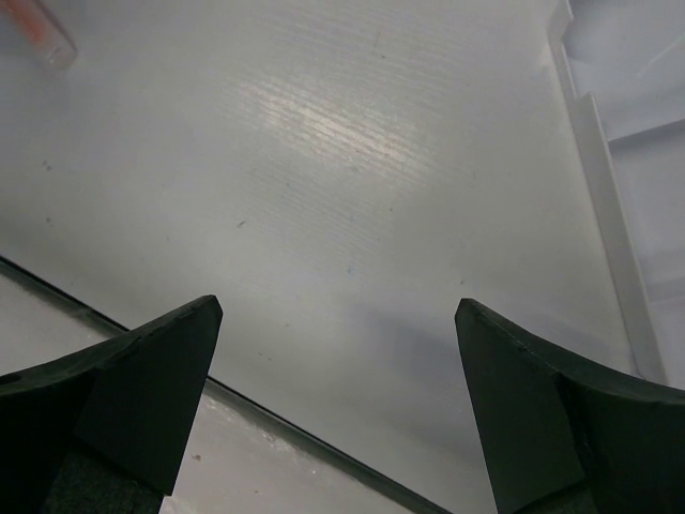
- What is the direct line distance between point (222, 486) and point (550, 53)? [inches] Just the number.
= 13.6
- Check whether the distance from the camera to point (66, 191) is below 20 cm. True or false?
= False.
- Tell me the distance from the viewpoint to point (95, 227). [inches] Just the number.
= 11.9
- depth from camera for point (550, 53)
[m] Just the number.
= 0.225
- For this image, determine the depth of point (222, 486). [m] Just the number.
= 0.295
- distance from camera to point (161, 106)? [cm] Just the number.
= 28.2
